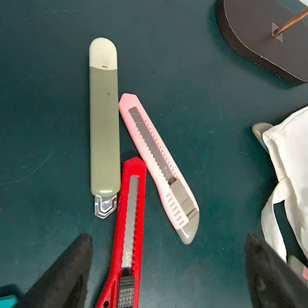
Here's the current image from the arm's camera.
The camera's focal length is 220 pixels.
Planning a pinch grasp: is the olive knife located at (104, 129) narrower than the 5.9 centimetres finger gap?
yes
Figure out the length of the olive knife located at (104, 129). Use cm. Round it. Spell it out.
sixteen centimetres
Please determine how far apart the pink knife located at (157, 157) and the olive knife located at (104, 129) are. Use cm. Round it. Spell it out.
six centimetres
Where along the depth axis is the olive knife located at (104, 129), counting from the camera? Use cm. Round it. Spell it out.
twenty-one centimetres
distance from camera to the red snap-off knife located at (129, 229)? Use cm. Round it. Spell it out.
twenty-one centimetres
